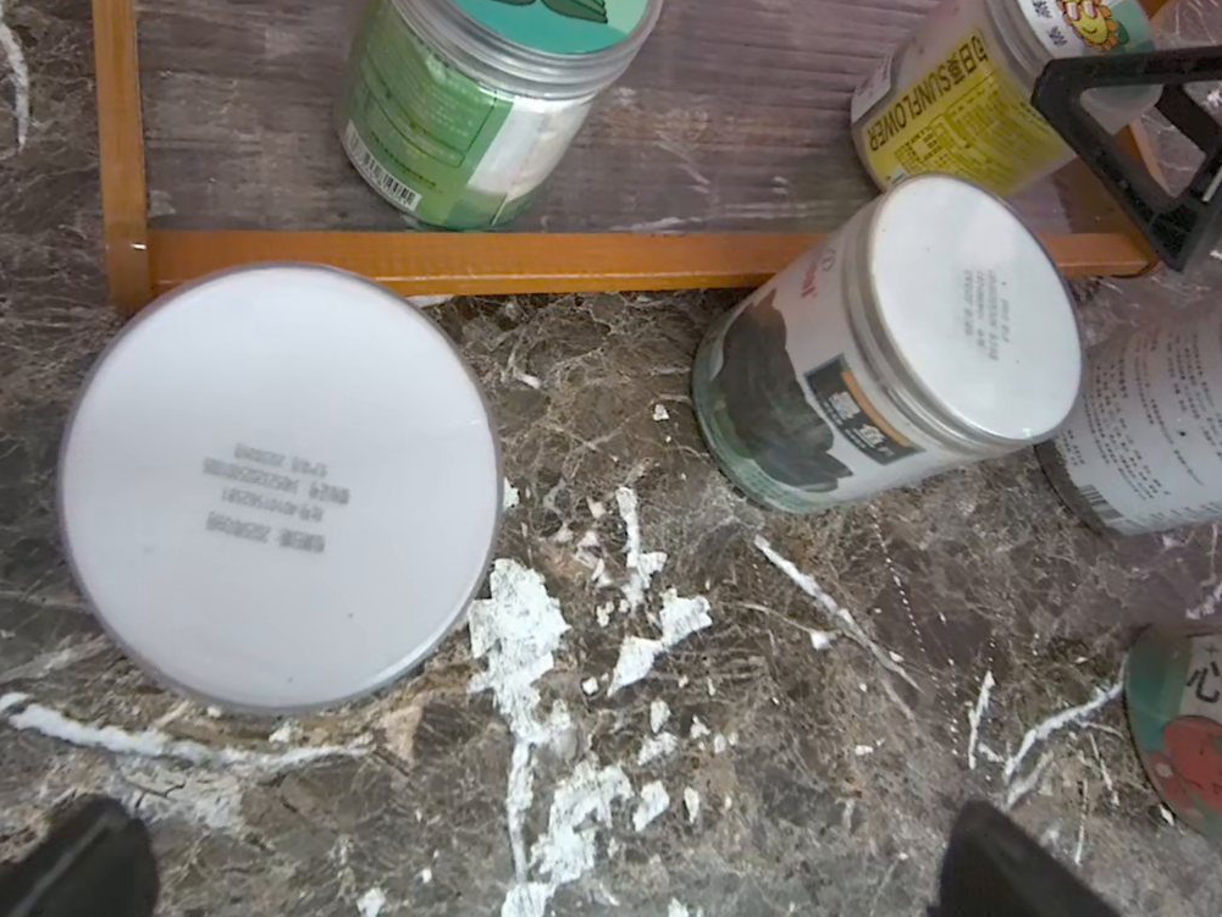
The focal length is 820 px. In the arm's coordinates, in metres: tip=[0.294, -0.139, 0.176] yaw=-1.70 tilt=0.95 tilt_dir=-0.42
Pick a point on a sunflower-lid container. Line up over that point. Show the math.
Sunflower-lid container: pixel (991, 78)
Where the gripper would land: (331, 802)
Error right in the picture ≈ 0.214 m
Error up in the picture ≈ 0.233 m
Picture right, in the arm's axes = (cos(yaw), sin(yaw)) = (cos(-1.70), sin(-1.70)) = (-0.129, -0.992)
Picture up, in the arm's axes = (-sin(yaw), cos(yaw)) = (0.992, -0.129)
Move = error right × picture right + error up × picture up = 0.214 × (-0.129, -0.992) + 0.233 × (0.992, -0.129) = (0.204, -0.242) m
New position = tip + move = (0.294, -0.139) + (0.204, -0.242) = (0.498, -0.381) m
Distance to move = √(0.204² + (-0.242)²) = 0.317 m
Lined up already (within 0.02 m)? 0.317 ≥ 0.02, so no
